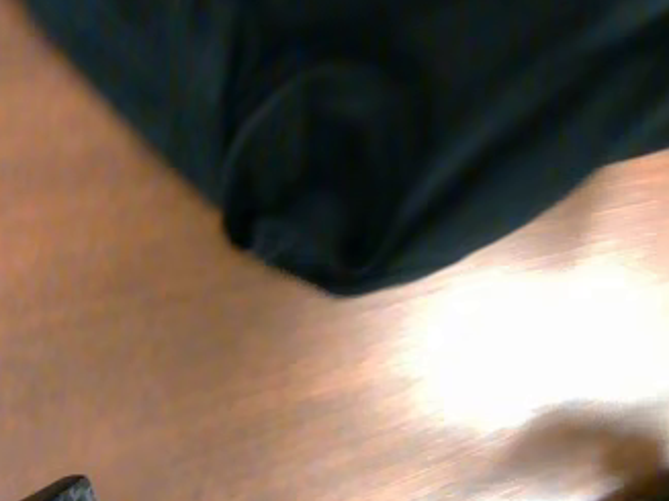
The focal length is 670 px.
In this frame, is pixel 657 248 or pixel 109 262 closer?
pixel 109 262

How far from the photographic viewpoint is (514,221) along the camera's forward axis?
0.35 meters

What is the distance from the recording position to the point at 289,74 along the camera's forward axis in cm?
28.2

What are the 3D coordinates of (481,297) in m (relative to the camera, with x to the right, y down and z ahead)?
(0.080, 0.025, 0.351)

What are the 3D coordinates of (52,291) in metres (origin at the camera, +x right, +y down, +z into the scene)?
(-0.112, 0.017, 0.286)

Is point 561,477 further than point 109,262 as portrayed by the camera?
Yes

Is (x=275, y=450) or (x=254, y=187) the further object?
(x=275, y=450)

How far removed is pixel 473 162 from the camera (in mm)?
324

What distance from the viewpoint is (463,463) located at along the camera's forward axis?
0.36 m

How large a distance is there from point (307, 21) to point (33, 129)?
4.60 inches

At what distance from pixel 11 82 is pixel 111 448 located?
154 millimetres

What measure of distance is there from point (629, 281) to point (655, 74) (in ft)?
0.40

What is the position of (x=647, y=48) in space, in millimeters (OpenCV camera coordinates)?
(179, -117, 363)

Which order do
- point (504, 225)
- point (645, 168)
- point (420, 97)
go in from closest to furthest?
point (420, 97) < point (504, 225) < point (645, 168)

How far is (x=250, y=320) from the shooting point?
313 mm

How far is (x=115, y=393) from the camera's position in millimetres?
297

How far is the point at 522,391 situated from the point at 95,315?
225 mm

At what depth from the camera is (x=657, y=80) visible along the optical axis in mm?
364

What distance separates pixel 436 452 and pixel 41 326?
0.20 m

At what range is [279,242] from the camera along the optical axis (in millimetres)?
284

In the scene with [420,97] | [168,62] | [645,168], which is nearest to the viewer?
[168,62]

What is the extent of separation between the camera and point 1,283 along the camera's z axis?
0.28 m

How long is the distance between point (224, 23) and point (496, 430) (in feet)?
0.82
